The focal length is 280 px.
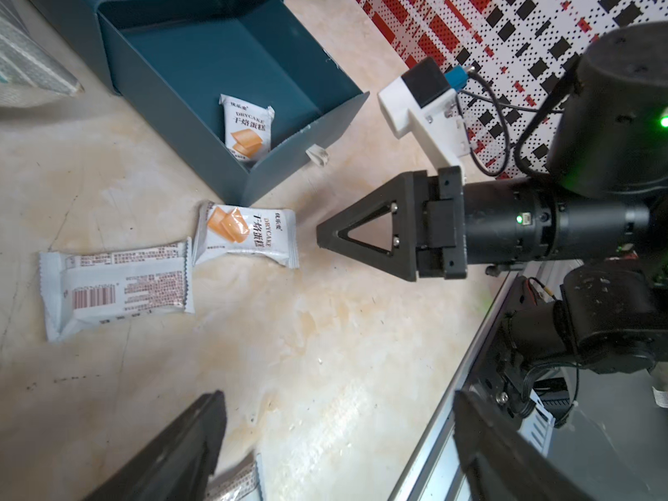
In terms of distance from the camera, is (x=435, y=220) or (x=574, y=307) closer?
(x=435, y=220)

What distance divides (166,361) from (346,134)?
11.96 inches

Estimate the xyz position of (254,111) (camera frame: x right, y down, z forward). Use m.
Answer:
(-0.081, -0.132, 0.286)

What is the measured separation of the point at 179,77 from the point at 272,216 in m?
0.167

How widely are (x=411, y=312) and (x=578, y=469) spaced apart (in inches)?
9.88

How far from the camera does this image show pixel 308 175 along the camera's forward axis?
31.1 cm

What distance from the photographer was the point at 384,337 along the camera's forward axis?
0.274 metres

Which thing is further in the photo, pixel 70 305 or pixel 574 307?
pixel 574 307

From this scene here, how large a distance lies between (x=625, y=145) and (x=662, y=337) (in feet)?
0.616

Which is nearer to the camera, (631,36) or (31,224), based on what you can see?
(631,36)

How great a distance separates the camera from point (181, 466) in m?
0.075

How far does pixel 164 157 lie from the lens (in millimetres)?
245

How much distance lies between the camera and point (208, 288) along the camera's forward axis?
0.221 m

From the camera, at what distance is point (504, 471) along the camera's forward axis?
0.068m

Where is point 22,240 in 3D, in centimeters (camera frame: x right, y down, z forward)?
(-19.8, -0.6, 18.2)

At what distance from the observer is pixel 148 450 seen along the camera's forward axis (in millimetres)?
69

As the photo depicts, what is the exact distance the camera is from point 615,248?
169mm

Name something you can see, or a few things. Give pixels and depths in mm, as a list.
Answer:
- face-down packet [118,290]: 181 mm
- cookies [248,236]: 234 mm
